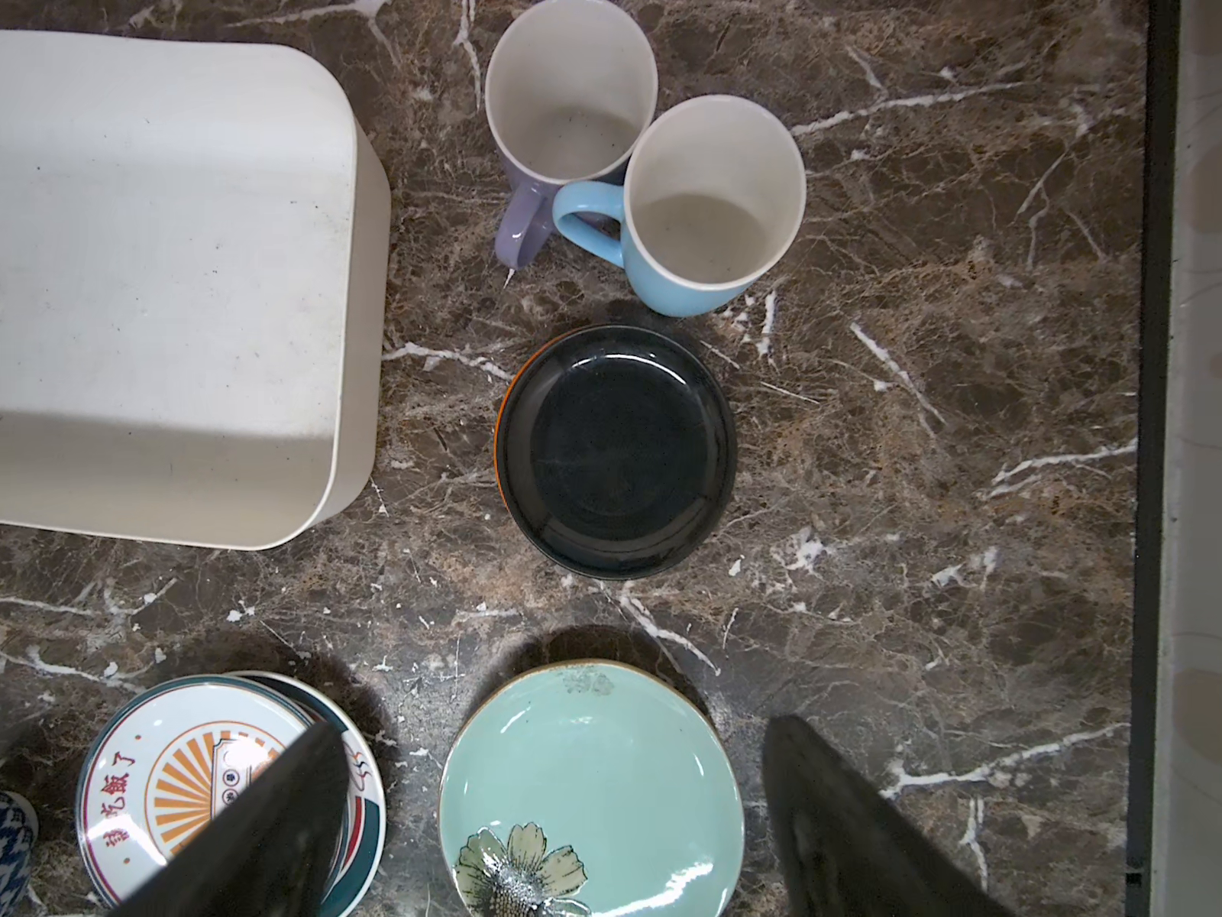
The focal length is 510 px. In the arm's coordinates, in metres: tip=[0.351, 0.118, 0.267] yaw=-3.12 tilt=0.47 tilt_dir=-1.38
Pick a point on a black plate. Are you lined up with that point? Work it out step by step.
Black plate: pixel (617, 453)
Spot straight below the gripper: (582, 535)
Gap right in the picture ~ 0.023 m
Gap up in the picture ~ 0.050 m
Picture right, in the arm's axes = (cos(yaw), sin(yaw)) = (cos(-3.12), sin(-3.12)) = (-1.000, -0.022)
Picture up, in the arm's axes = (-sin(yaw), cos(yaw)) = (0.022, -1.000)
Move = gap right * picture right + gap up * picture up = 0.023 * (-1.000, -0.022) + 0.050 * (0.022, -1.000) = (-0.022, -0.051) m
Target = tip + move = (0.351, 0.118) + (-0.022, -0.051) = (0.329, 0.067) m
Length of the move = sqrt((-0.022)**2 + (-0.051)**2) = 0.056 m
Lined up (within 0.02 m)? 0.056 >= 0.02, so no
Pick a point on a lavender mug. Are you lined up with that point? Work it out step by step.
Lavender mug: pixel (566, 96)
Spot straight below the gripper: (582, 535)
Gap right in the picture ~ -0.009 m
Gap up in the picture ~ 0.252 m
Picture right, in the arm's axes = (cos(yaw), sin(yaw)) = (cos(-3.12), sin(-3.12)) = (-1.000, -0.022)
Picture up, in the arm's axes = (-sin(yaw), cos(yaw)) = (0.022, -1.000)
Move = gap right * picture right + gap up * picture up = -0.009 * (-1.000, -0.022) + 0.252 * (0.022, -1.000) = (0.015, -0.252) m
Target = tip + move = (0.351, 0.118) + (0.015, -0.252) = (0.366, -0.134) m
Length of the move = sqrt(0.015**2 + (-0.252)**2) = 0.252 m
Lined up (within 0.02 m)? 0.252 >= 0.02, so no
